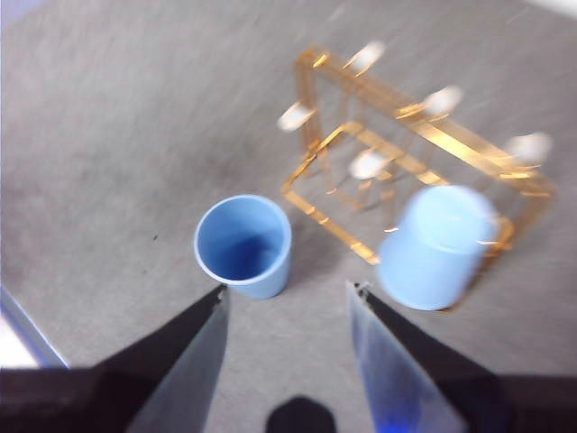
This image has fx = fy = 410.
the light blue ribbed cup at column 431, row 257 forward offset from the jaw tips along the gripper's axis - 165mm
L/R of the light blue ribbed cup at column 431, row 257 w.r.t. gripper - right
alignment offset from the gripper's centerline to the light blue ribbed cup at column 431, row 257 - 100mm right, 66mm down
